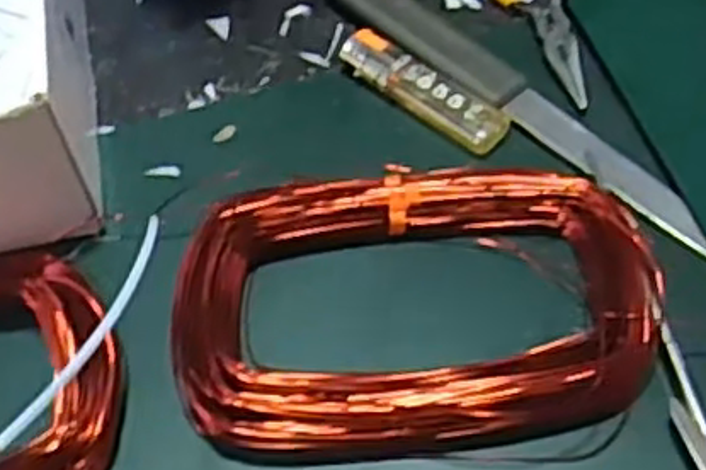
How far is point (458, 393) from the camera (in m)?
0.39
